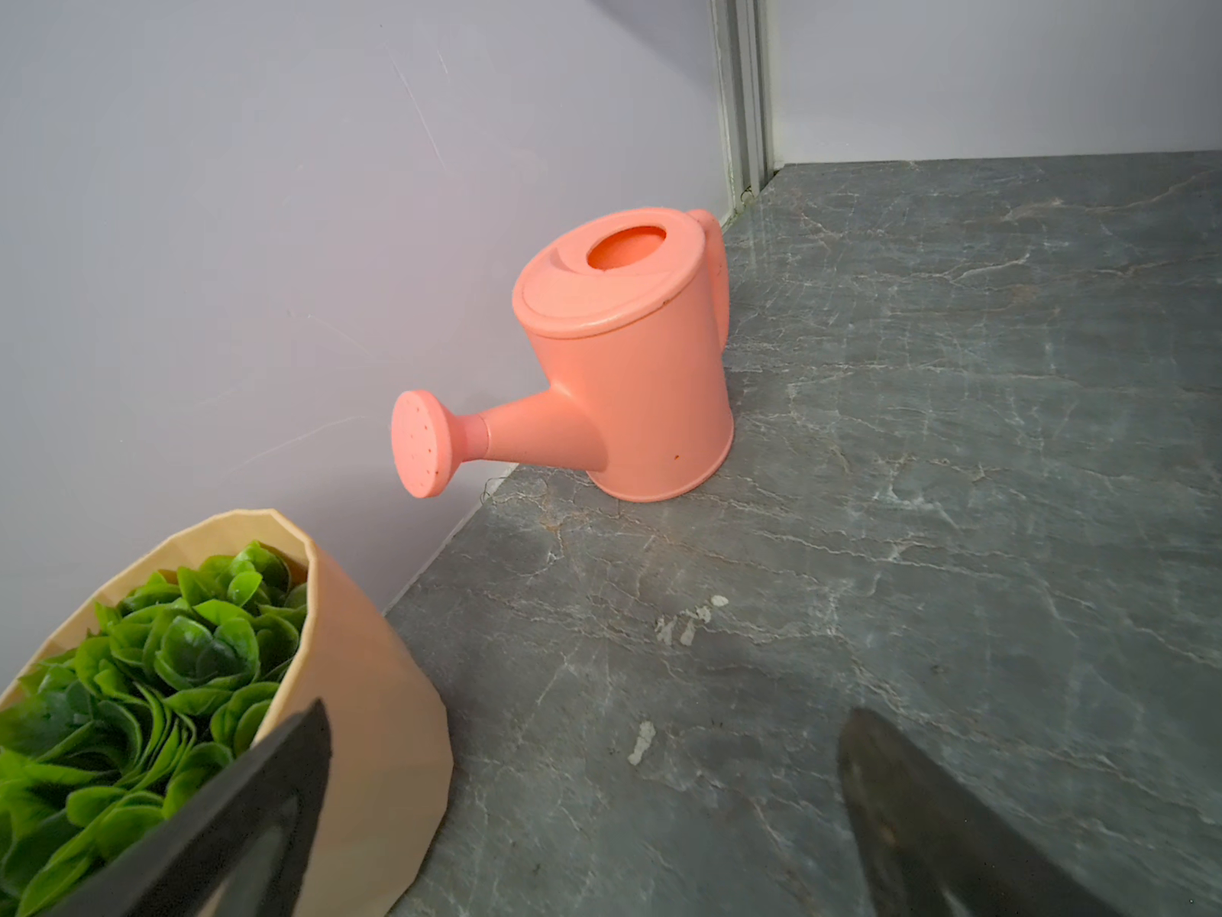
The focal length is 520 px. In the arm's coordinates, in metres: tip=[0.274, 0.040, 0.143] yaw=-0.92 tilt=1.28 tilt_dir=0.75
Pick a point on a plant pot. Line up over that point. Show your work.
Plant pot: pixel (374, 714)
Where the gripper would land: (677, 882)
Gap right in the image ≈ -0.090 m
Gap up in the image ≈ 0.038 m
Image right, in the arm's axes = (cos(yaw), sin(yaw)) = (cos(-0.92), sin(-0.92)) = (0.606, -0.796)
Image up, in the arm's axes = (-sin(yaw), cos(yaw)) = (0.796, 0.606)
Move = gap right · image right + gap up · image up = -0.090 · (0.606, -0.796) + 0.038 · (0.796, 0.606) = (-0.024, 0.095) m
Goal = tip + move = (0.274, 0.040) + (-0.024, 0.095) = (0.250, 0.135) m
Length of the move = √((-0.024)² + 0.095²) = 0.098 m
Lined up already (within 0.02 m)? 0.098 ≥ 0.02, so no
